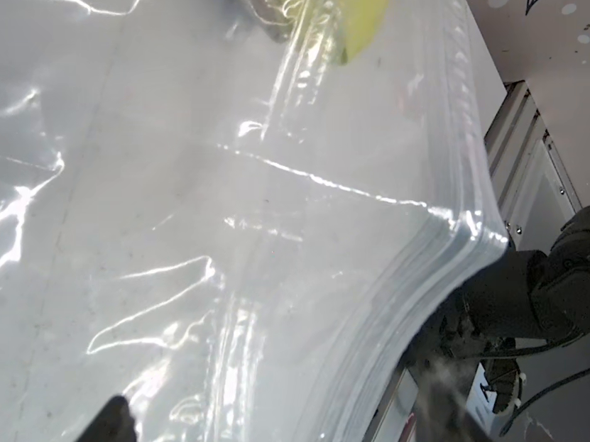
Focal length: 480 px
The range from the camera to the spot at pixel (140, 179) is 233 mm.
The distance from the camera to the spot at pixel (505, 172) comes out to 535 mm.
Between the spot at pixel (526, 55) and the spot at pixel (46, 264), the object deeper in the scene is the spot at pixel (526, 55).
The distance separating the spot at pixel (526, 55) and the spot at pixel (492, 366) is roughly 370 mm.
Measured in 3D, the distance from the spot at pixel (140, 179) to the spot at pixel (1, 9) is 94 mm.
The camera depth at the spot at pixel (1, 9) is 196 mm.
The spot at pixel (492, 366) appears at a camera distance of 443 mm.
